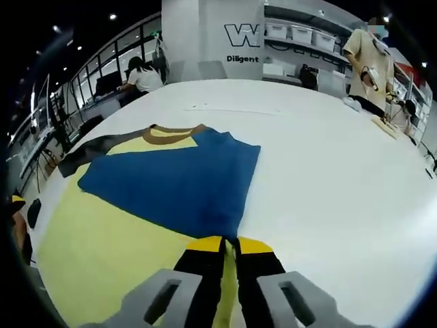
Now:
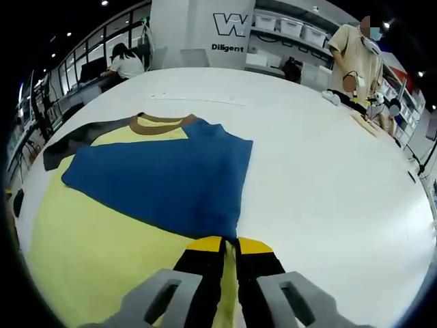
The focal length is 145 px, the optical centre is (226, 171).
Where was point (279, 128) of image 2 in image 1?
[327, 139]
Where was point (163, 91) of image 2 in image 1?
[201, 102]
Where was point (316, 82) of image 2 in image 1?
[332, 88]
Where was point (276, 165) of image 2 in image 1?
[337, 173]
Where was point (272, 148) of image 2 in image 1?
[329, 158]
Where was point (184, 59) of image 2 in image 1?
[202, 71]
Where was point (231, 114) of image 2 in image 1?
[283, 126]
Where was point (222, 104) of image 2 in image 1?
[270, 116]
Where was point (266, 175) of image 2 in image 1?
[333, 183]
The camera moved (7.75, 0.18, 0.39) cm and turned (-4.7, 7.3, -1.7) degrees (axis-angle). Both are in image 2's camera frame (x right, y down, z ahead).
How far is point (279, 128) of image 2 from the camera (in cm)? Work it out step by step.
Same point in image 1: (327, 139)
Lens distortion: too large to triangulate
Depth by eye ≈ 26.1 cm
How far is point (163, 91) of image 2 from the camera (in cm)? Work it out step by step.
Same point in image 1: (201, 102)
Lens distortion: too large to triangulate
Depth by eye ≈ 37.5 cm
